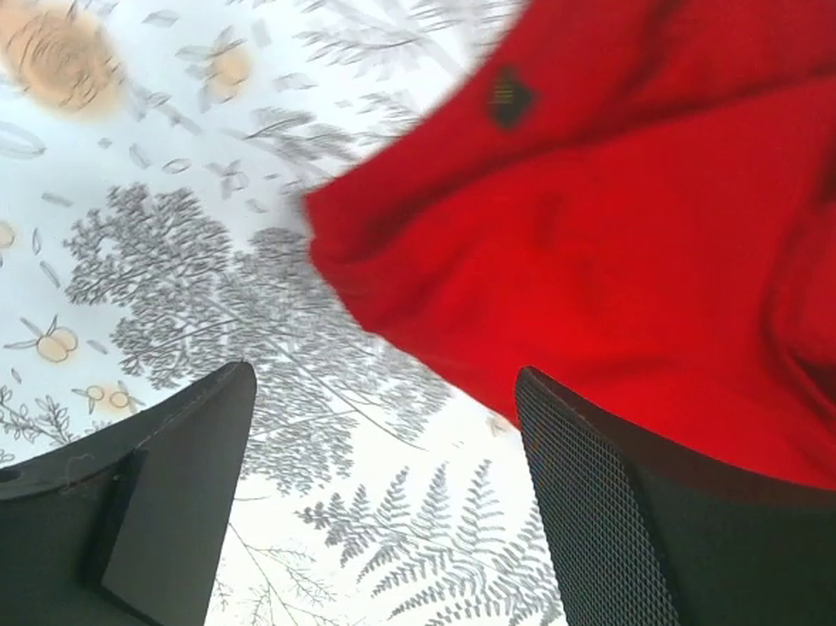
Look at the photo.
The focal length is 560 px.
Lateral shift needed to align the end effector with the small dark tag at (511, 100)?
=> 44 mm to the right
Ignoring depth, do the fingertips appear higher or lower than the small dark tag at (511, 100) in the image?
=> lower
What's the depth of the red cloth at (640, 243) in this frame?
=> 210 mm
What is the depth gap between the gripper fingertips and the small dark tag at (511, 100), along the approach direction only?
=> 95 mm
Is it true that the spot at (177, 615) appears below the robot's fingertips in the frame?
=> yes
